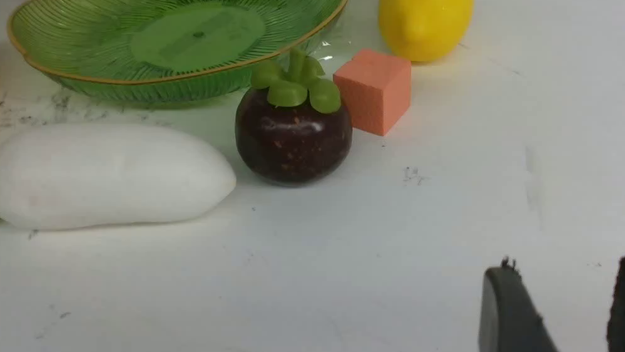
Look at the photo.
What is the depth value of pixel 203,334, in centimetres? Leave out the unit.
25.5
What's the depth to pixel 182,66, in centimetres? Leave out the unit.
42.3
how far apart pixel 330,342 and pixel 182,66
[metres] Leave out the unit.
0.255
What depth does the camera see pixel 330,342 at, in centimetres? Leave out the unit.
24.5
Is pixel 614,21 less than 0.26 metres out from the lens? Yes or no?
no
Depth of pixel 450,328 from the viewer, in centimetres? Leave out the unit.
24.3
